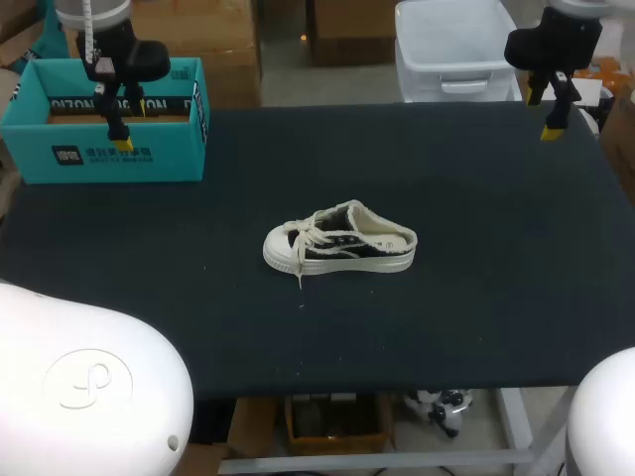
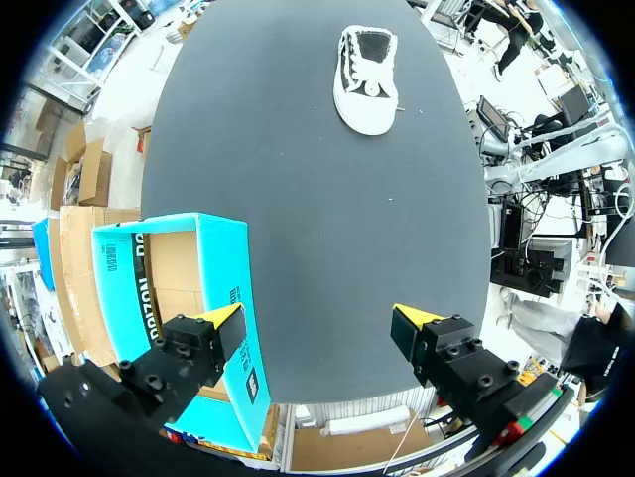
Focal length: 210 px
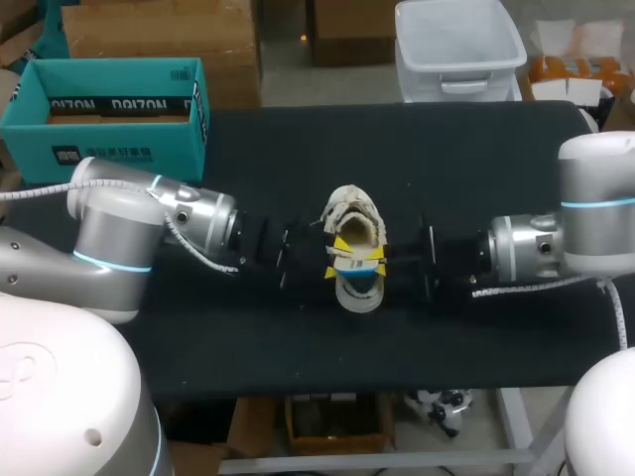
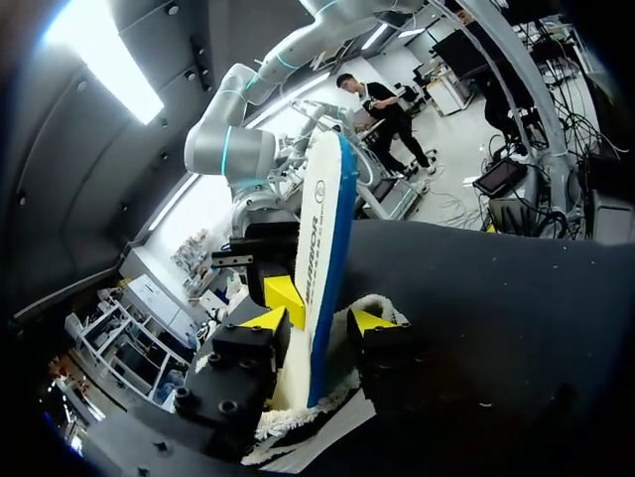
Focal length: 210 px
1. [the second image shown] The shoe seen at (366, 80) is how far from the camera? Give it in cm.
Depth: 24.8 cm.
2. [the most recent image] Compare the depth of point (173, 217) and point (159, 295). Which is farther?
It's point (173, 217).
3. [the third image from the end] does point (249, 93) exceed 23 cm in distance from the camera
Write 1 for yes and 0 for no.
1
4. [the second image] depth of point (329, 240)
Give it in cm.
Point (329, 240) sits about 31.9 cm away.
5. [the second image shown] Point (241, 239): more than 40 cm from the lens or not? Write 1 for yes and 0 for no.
0
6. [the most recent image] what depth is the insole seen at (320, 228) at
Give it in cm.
That's 10.5 cm.
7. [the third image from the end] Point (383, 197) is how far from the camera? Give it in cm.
It's roughly 31.9 cm from the lens.
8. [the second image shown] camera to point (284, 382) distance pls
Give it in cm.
Close to 32.0 cm.
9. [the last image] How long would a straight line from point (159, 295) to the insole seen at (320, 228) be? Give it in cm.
471.0 cm
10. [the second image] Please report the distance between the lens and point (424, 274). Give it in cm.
It's 32.1 cm away.
